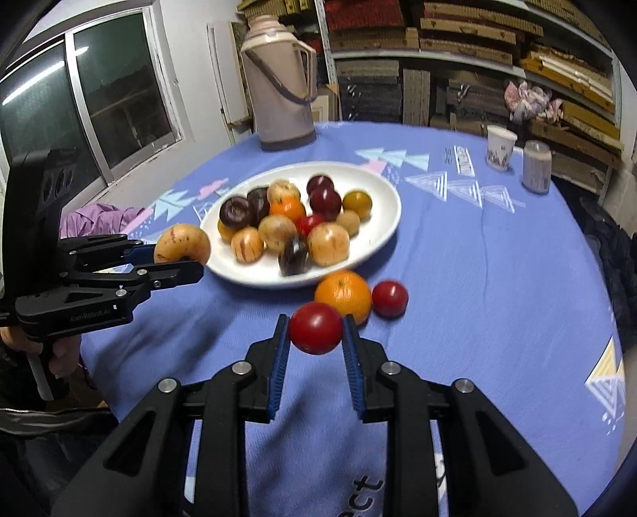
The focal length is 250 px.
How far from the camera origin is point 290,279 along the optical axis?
0.205 meters

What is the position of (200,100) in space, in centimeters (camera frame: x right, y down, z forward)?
(-72.9, -103.5, 119.0)

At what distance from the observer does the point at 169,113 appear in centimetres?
112.3

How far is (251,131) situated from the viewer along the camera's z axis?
1.626 metres

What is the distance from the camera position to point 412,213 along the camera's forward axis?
308 millimetres

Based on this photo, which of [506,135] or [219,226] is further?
[506,135]

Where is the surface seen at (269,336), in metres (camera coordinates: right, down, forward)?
(-0.040, 0.067, 0.209)

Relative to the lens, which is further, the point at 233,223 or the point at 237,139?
the point at 237,139

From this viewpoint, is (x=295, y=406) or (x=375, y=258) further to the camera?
(x=375, y=258)

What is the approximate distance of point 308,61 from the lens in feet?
1.430

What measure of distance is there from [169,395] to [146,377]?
0.187 meters

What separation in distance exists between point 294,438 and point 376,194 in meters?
0.297

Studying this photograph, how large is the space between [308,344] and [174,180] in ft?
5.021

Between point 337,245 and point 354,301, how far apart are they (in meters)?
0.065

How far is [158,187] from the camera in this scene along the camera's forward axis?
3.851 feet

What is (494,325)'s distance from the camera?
17.3 centimetres

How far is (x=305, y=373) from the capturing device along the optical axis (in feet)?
0.589

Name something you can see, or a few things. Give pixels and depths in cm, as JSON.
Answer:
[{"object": "red tomato", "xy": [315, 333], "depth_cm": 11.0}]
